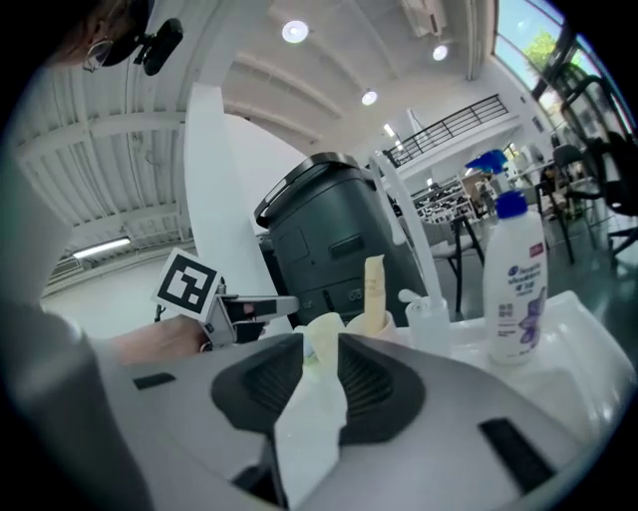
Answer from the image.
Checking: how far is point (445, 281) from my camera right now (feet)? Answer: 4.5 ft
Find the real distance, not the image one, between point (437, 156) and point (319, 330). [feet] Answer: 18.8 ft
From the viewpoint of this shot, is point (319, 330) under 2 ft away? (Y/N) Answer: Y
